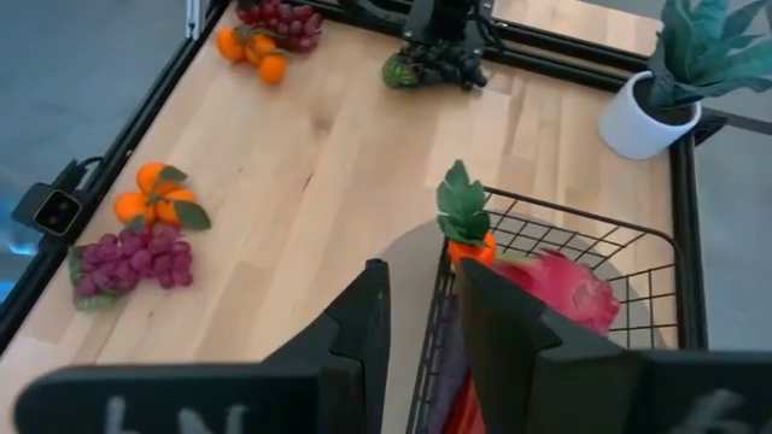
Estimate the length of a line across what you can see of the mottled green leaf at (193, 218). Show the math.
True size ≈ 4.0 cm
Opposite edges: (184, 200), (200, 230)
Size in pixels = √((200 - 184)² + (230 - 200)²) = 34 px
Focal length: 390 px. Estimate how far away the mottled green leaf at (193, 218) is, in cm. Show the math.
Depth = focal length × true size / size in pixels = 390 × 4.0 / 34 = 45.9 cm
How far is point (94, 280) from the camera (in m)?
0.41
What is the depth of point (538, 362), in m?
0.06
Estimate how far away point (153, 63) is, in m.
1.64
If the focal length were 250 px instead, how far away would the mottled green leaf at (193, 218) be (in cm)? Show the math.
Depth = focal length × true size / size in pixels = 250 × 4.0 / 34 = 29.4 cm
